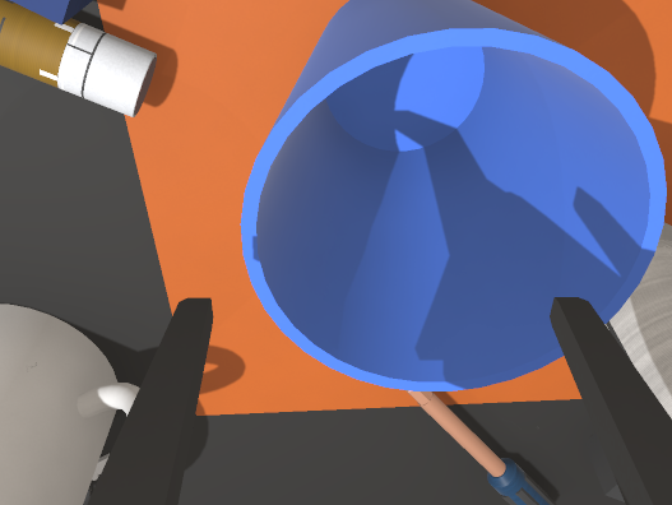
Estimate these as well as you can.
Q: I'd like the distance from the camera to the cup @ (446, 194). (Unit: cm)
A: about 21 centimeters
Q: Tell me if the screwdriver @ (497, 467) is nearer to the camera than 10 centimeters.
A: no
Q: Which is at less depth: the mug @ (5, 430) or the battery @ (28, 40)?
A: the battery
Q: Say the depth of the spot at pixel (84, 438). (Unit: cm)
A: about 25 centimeters
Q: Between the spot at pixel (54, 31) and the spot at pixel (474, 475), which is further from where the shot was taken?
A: the spot at pixel (474, 475)
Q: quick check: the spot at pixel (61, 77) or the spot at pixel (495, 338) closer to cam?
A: the spot at pixel (495, 338)
